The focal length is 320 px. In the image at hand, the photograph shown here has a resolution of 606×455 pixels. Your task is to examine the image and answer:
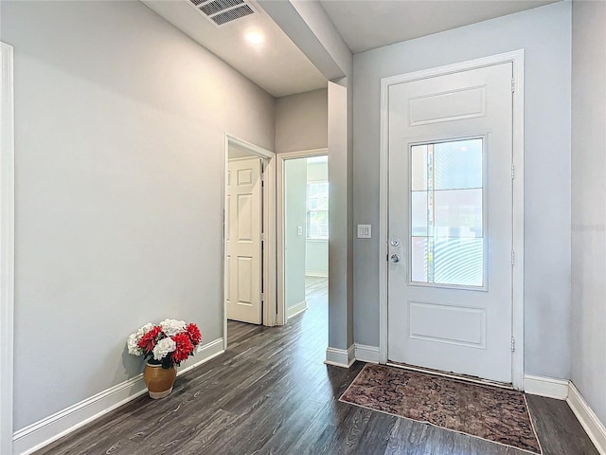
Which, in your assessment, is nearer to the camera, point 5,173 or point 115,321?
point 5,173

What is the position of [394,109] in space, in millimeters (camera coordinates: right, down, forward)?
(812, -1048, 2844)

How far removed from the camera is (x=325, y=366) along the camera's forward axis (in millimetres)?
2820

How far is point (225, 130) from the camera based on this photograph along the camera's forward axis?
3.18 metres

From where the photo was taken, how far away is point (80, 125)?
197cm

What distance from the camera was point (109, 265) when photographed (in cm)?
214

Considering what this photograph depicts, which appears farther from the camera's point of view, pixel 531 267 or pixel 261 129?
pixel 261 129

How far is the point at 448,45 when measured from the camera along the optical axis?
264cm

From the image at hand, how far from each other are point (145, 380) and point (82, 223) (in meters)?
1.18

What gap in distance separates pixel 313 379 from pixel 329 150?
1.96 meters

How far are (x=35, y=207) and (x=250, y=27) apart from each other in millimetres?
2016

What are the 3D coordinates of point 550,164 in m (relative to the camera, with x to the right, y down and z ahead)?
(1.79, -0.45, 2.31)

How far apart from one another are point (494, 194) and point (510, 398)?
1478mm

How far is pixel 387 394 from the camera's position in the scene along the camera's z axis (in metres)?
2.33

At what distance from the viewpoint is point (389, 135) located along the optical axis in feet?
9.34

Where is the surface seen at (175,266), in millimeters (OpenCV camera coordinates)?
(-1054, 325, 2646)

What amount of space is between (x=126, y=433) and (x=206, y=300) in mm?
1217

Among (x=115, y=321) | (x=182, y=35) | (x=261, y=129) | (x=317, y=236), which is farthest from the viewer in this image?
(x=317, y=236)

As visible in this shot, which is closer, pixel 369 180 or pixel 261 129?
pixel 369 180

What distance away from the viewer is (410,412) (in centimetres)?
210

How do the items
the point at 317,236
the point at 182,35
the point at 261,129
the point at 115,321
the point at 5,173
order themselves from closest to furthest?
the point at 5,173
the point at 115,321
the point at 182,35
the point at 261,129
the point at 317,236

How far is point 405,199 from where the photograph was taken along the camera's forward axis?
2.78m

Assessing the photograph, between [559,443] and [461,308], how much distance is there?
98cm
